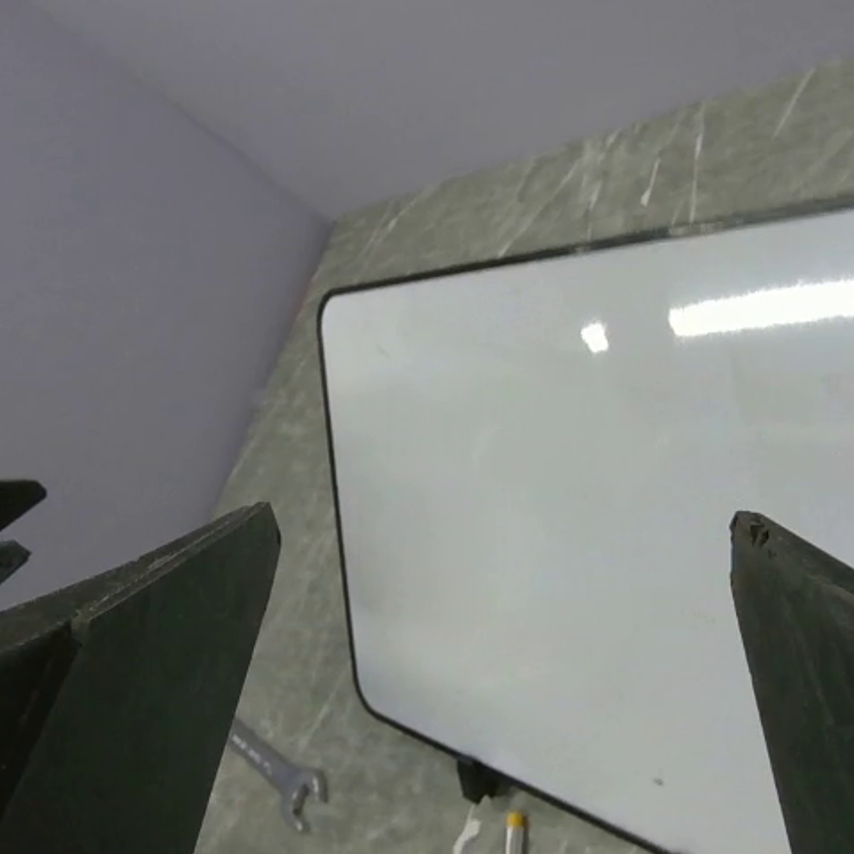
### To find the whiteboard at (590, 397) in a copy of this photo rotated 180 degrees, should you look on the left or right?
Left

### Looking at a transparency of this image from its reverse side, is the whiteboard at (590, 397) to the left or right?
Left

